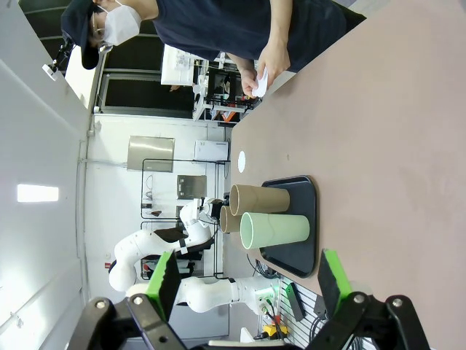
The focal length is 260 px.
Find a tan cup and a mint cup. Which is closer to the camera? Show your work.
Tan cup: at (246, 198), depth ≈ 68.1 cm
Mint cup: at (263, 230), depth ≈ 58.2 cm
Compare the depths: 58.2 < 68.1
Closer: mint cup
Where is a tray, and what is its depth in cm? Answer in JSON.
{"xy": [296, 258], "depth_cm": 68.4}
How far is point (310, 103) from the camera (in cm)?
64.4
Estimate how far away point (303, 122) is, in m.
0.68
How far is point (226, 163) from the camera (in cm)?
473.9
